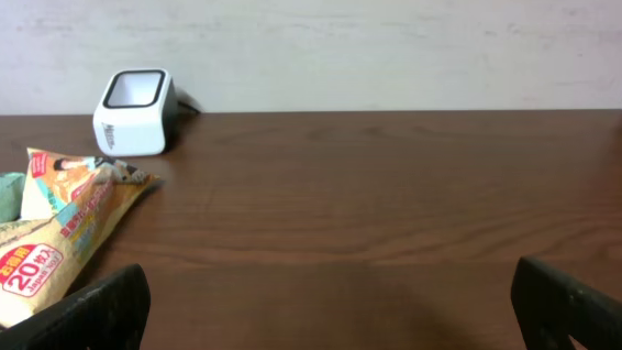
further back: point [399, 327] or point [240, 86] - point [240, 86]
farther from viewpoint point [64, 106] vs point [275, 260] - point [64, 106]
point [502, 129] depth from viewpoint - 54.0 cm
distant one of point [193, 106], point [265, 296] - point [193, 106]
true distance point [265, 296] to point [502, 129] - 44.9 cm
